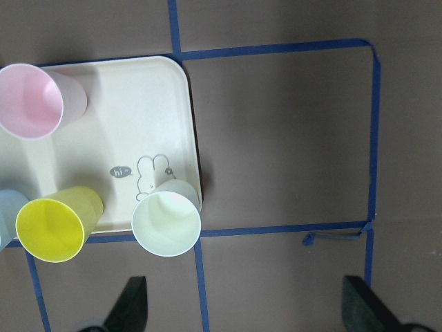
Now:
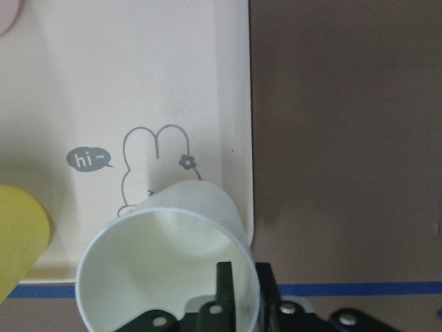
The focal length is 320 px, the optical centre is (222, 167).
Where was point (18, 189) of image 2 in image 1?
[87, 187]
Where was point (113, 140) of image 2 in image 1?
[132, 162]
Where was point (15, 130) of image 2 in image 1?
[85, 159]
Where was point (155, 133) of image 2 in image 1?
[152, 158]
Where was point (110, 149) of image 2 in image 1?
[131, 167]
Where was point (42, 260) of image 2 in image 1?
[100, 222]
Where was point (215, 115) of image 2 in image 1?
[180, 149]
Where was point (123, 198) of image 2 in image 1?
[138, 189]
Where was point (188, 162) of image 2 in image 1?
[169, 171]
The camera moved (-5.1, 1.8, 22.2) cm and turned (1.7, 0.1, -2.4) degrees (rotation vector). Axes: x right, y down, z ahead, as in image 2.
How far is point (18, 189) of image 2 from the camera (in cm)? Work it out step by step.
Match in image 1: (87, 187)
Lens distortion: small
Corrected for the turn = (87, 187) rotated by (-1.7, -0.1, 2.4) degrees = (85, 191)
Parallax in x = 85 - 18 = 67 px
Pixels from centre = 85 - 222 = -137 px
Depth = (focal length × move right - pixels from centre × move ahead) / parallax = (320 × (-5.1) - (-137) × 22.2) / 67 = (-1632 - (-3041.4)) / 67 = 1409.4 / 67 = 21.0 cm
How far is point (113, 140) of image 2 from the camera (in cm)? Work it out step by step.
Match in image 1: (132, 162)
Lens distortion: small
Corrected for the turn = (132, 162) rotated by (-1.7, -0.1, 2.4) degrees = (132, 168)
Parallax in y = 168 - 140 = 28 px
Pixels from centre = 168 - 167 = 1 px
Depth = (focal length × move down - pixels from centre × move ahead) / parallax = (320 × 1.8 - 1 × 22.2) / 28 = (576 - 22.2) / 28 = 553.8 / 28 = 19.8 cm
